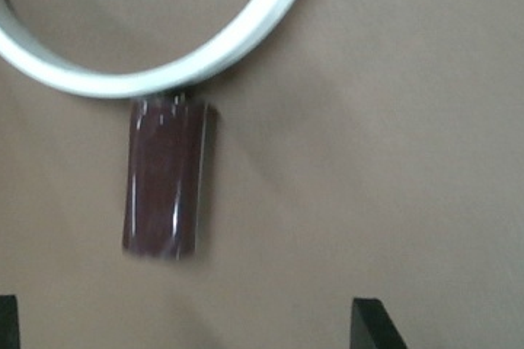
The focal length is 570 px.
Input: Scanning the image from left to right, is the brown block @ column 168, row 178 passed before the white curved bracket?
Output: Yes
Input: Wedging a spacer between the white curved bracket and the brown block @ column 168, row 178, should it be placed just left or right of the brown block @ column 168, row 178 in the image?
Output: Right
